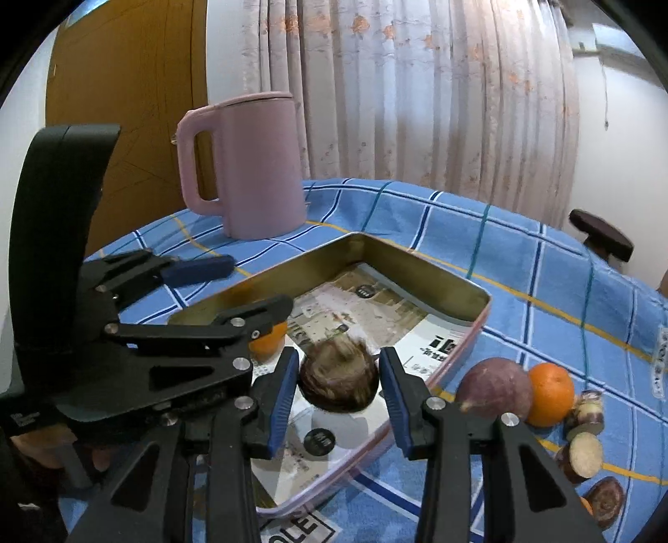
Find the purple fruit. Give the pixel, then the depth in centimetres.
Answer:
(494, 390), 10.4 cm
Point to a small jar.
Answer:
This image doesn't seem to have a small jar in it.
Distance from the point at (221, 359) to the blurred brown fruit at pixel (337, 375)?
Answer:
4.8 cm
